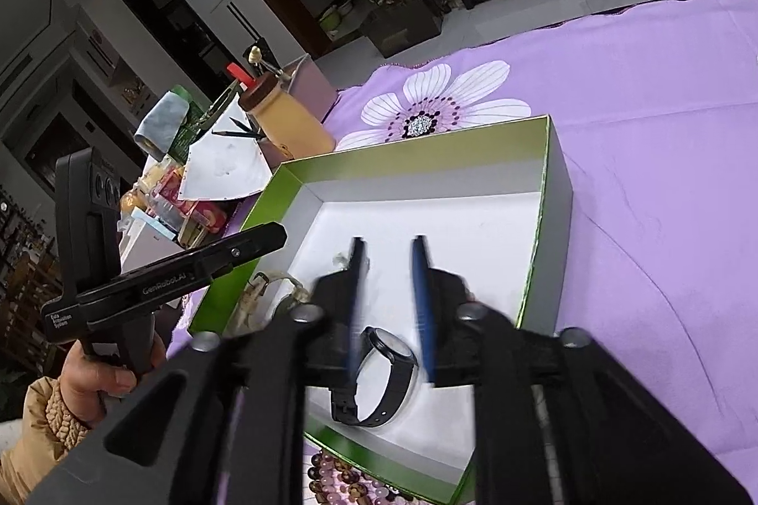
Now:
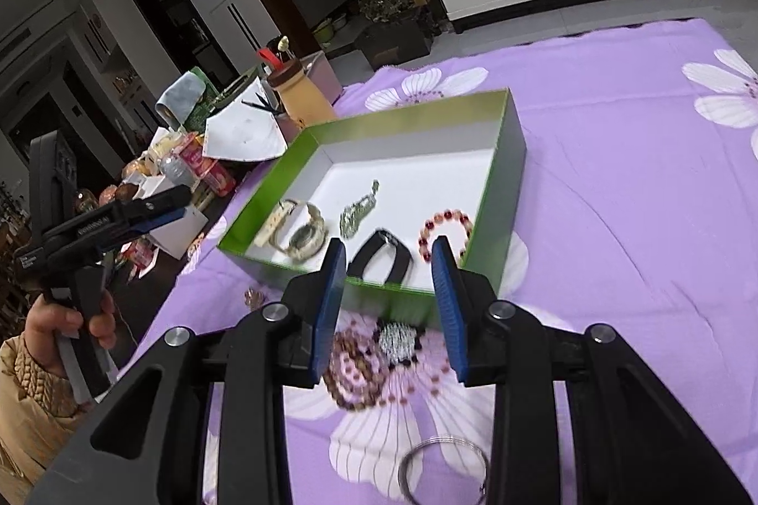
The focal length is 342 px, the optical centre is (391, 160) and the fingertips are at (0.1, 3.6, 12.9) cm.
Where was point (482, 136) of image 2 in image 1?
[510, 176]
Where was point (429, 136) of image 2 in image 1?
[438, 176]
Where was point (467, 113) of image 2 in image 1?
[492, 149]
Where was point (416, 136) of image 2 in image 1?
[423, 176]
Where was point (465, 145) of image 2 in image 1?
[488, 186]
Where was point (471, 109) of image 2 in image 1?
[495, 142]
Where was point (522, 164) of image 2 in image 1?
[569, 221]
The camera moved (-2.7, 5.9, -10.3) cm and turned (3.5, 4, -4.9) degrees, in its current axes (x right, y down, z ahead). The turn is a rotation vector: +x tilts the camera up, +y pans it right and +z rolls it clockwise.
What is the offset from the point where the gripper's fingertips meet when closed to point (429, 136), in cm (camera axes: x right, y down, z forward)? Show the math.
In image 1: (438, 176)
Lens distortion: small
With the camera's turn undone = (438, 176) rotated by (-3.5, -4, 4.9) degrees = (412, 200)
Shift in y = 200 - 136 = 64 px
Pixels from centre = 200 - 160 = 40 px
Depth = (focal length * move down - pixels from centre * move ahead) / shift = (342 * 5.9 - 40 * (-10.3)) / 64 = (2017.8 - (-412)) / 64 = 2429.8 / 64 = 38.0 cm
Right of the camera = (x - centre x) * depth / focal length = (429 - 391) * 38.0 / 342 = 4.2 cm
Down from the camera = (y - centre y) * depth / focal length = (136 - 160) * 38.0 / 342 = -2.7 cm
From the fingertips = (right, down, depth) - fingertips = (4.2, -2.7, 38.0) - (0.1, 3.6, 12.9) = (4.1, -6.3, 25.1) cm
Would closing now pinch that exact spot? no
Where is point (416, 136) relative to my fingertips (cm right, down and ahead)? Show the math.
In image 1: (423, 176)
Lens distortion: small
With the camera's turn undone = (423, 176) rotated by (-3.5, -4, 4.9) degrees = (397, 199)
Shift in y = 199 - 136 = 63 px
Pixels from centre = 199 - 160 = 39 px
Depth = (focal length * move down - pixels from centre * move ahead) / shift = (342 * 5.9 - 39 * (-10.3)) / 63 = (2017.8 - (-401.7)) / 63 = 2419.5 / 63 = 38.4 cm
Right of the camera = (x - centre x) * depth / focal length = (416 - 391) * 38.4 / 342 = 2.8 cm
Down from the camera = (y - centre y) * depth / focal length = (136 - 160) * 38.4 / 342 = -2.7 cm
From the fingertips = (right, down, depth) - fingertips = (2.8, -2.7, 38.4) - (0.1, 3.6, 12.9) = (2.7, -6.3, 25.5) cm
Would closing now pinch that exact spot? no
